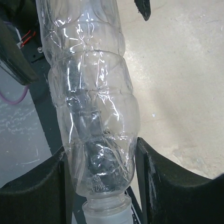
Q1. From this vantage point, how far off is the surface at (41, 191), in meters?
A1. ~0.069 meters

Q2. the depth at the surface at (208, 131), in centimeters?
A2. ~36.8 centimeters

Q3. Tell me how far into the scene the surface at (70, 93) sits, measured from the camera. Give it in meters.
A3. ~0.120 meters

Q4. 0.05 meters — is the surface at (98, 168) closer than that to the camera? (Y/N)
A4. N

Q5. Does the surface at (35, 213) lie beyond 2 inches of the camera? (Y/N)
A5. Y

